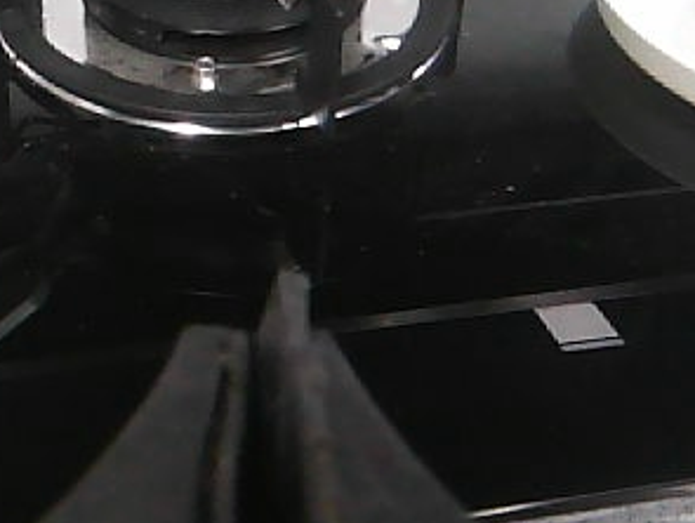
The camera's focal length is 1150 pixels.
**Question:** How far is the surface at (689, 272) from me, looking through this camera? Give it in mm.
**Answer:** 355 mm

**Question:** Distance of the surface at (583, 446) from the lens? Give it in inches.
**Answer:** 12.0 in

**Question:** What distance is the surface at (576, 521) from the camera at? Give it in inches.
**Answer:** 11.5 in

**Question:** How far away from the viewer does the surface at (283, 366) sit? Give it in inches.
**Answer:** 4.4 in

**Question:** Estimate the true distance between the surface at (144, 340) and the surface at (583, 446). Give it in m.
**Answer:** 0.118 m

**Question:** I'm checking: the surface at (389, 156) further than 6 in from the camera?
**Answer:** Yes

